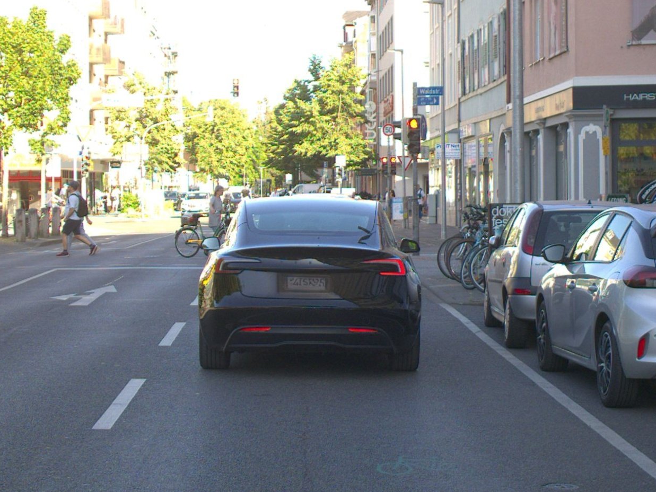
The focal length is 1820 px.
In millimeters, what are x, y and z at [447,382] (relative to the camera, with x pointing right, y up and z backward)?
(963, -1090, -14620)

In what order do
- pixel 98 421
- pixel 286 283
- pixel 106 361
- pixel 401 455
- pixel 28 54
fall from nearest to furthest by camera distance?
pixel 401 455, pixel 98 421, pixel 286 283, pixel 106 361, pixel 28 54

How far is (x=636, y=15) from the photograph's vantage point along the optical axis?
42.0 metres

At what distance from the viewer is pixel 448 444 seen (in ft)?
36.5

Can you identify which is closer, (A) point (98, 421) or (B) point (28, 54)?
(A) point (98, 421)

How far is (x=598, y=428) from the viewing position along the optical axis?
39.1 feet

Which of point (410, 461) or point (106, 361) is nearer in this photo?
point (410, 461)

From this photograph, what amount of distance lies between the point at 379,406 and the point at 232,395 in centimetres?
118

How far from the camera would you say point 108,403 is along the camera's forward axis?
1293 centimetres

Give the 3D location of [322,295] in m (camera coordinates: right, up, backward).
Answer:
(-0.04, -0.38, -14.17)

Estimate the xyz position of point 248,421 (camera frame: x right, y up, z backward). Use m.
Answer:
(-0.52, -1.15, -11.94)

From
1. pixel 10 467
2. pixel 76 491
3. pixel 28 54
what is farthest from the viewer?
pixel 28 54

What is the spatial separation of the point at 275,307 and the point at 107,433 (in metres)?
3.01

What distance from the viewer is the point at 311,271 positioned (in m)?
14.2

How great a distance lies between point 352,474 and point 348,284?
4490 mm

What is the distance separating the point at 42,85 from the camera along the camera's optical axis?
58.8 meters

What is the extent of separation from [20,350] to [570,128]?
32200mm

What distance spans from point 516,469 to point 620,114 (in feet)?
101

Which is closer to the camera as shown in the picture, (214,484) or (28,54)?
(214,484)

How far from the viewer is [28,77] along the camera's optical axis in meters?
58.8

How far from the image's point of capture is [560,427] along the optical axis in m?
12.0

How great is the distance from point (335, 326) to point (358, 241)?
685 millimetres

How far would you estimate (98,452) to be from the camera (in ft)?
34.8
